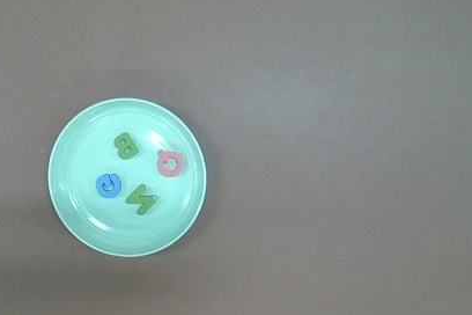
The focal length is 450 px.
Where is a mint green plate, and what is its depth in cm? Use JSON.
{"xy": [127, 170], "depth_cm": 57.9}
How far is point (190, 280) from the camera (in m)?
0.606
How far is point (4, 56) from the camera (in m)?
0.562
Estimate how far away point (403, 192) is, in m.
0.582
